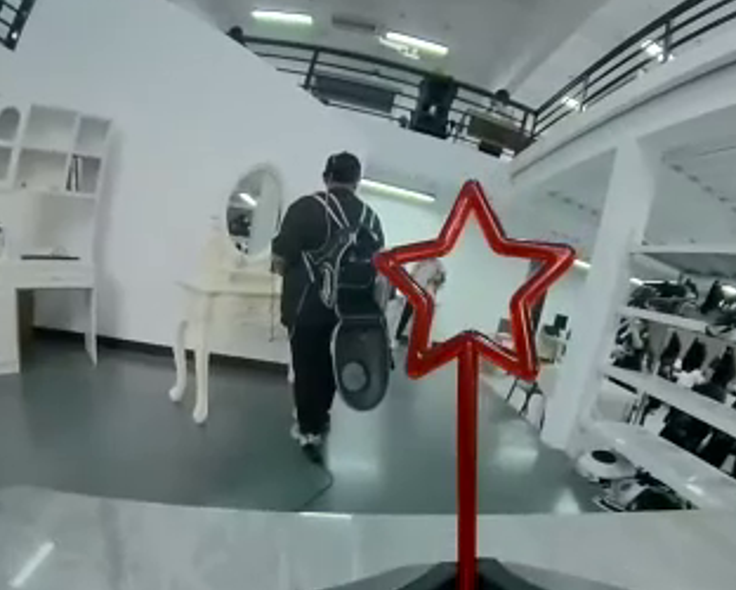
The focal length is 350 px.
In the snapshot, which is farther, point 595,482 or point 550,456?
point 550,456

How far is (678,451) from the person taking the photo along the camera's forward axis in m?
1.624

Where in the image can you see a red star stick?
[470,492]

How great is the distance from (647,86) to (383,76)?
138.29 inches

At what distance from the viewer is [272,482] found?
1564mm

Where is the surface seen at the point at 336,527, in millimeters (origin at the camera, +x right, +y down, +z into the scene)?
(-44, 234, 325)

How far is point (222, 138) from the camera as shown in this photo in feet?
9.734

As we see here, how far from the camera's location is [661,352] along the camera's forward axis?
2.088 meters

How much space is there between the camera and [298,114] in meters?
2.976

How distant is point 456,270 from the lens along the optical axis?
562.9 centimetres

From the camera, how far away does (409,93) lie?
4988 millimetres

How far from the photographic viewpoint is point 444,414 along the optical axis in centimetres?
284.6

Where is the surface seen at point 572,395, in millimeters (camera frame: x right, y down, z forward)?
(1460, 684, 2231)

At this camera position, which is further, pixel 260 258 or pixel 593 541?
pixel 260 258

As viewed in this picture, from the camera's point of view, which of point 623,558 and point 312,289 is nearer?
point 623,558

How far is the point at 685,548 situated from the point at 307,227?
1.846 m

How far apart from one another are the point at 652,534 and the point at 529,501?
60.98 inches

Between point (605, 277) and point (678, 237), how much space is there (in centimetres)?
306.9
